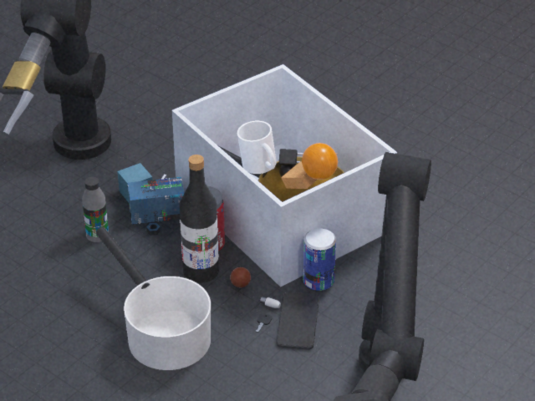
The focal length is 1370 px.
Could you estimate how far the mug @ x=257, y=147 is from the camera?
2.90 m.
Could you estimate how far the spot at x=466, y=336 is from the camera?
2.75 m.
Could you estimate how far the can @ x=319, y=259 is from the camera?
2.79 m.
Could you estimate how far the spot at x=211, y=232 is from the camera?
2.79 m.
